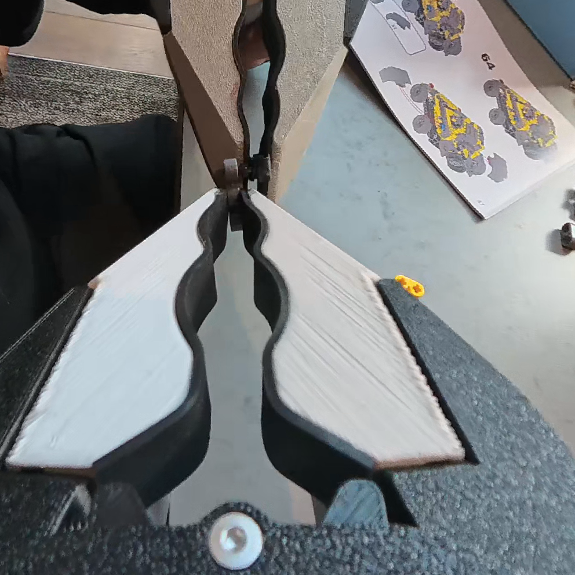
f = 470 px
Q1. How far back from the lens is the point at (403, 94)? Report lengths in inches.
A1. ~11.3 inches.

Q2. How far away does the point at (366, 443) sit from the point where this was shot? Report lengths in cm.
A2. ~7.0 centimeters.

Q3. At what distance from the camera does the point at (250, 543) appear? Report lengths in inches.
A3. ~2.2 inches.

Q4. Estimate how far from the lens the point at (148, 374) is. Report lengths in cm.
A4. ~7.6 centimeters.

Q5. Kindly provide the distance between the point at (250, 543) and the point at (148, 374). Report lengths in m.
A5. ~0.031 meters.

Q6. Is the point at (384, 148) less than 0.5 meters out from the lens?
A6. Yes.

